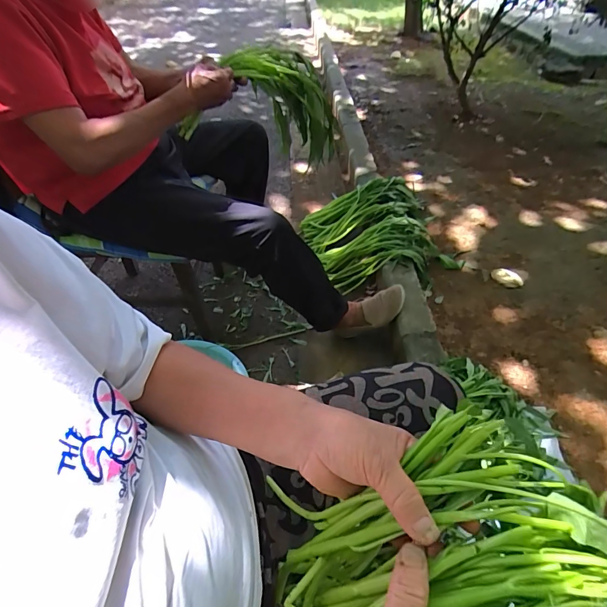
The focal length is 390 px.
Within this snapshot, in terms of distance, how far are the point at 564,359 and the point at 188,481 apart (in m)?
0.98

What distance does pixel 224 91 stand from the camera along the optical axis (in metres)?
0.68

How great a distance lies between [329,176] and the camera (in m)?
1.59

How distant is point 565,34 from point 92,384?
2.78 meters

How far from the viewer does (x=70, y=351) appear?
0.25 m

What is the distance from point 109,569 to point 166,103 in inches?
26.33

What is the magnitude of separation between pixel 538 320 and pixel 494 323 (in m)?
0.11

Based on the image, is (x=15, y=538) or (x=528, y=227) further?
(x=528, y=227)

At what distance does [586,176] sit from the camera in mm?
1594

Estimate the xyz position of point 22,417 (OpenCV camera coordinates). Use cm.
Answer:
(-16.4, 6.6, 22.5)

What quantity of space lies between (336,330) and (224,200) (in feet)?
1.52

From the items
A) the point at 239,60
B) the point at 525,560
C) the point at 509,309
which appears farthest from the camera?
the point at 509,309

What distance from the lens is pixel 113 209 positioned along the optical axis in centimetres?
73.2

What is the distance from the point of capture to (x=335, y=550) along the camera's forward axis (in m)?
0.32

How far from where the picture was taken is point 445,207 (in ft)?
4.61

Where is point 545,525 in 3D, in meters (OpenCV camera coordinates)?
(0.157, 0.144, 0.250)

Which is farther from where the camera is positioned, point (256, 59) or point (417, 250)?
point (417, 250)

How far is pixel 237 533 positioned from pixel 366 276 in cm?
90.6

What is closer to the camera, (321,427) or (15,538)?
(15,538)

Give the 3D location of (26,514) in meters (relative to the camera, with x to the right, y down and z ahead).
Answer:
(-0.156, 0.119, 0.217)

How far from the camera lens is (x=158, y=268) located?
122.7 cm

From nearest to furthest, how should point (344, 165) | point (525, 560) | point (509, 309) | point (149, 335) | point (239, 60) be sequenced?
point (525, 560) → point (149, 335) → point (239, 60) → point (509, 309) → point (344, 165)

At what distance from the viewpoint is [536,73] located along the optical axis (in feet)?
7.30
